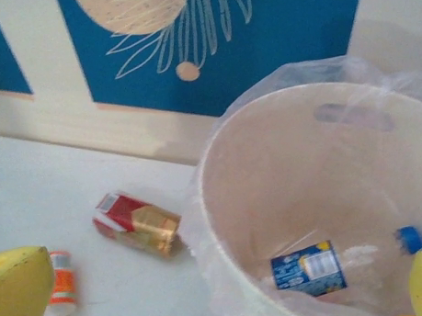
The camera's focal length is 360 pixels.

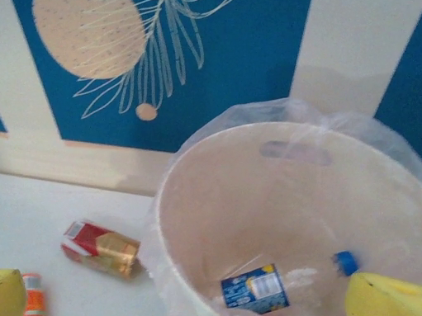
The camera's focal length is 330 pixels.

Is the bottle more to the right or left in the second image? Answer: right
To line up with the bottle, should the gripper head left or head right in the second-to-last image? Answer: right
